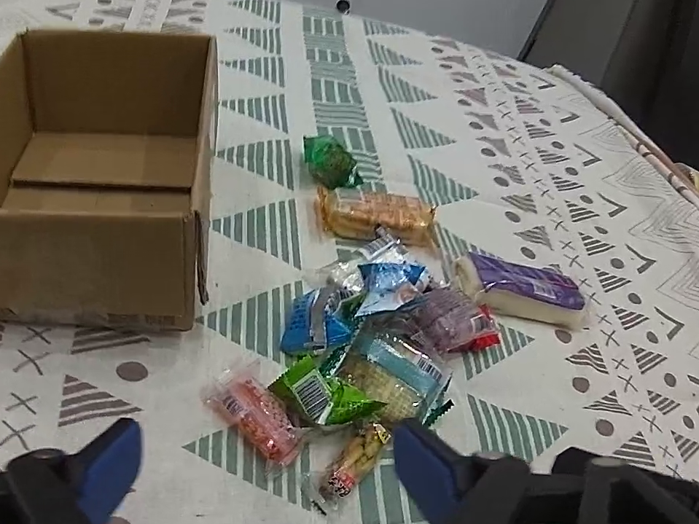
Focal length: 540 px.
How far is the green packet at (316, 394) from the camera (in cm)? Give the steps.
Physical size ~ 4.7 cm
Edges: (283, 372), (356, 420)
Apparent size = sqrt((356 - 283)**2 + (420 - 372)**2) = 87 px
Distance = focal length * physical size / apparent size = 540 * 4.7 / 87 = 29.2 cm
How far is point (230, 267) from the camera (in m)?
0.367
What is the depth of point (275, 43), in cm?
58.7
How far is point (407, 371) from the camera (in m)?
0.312
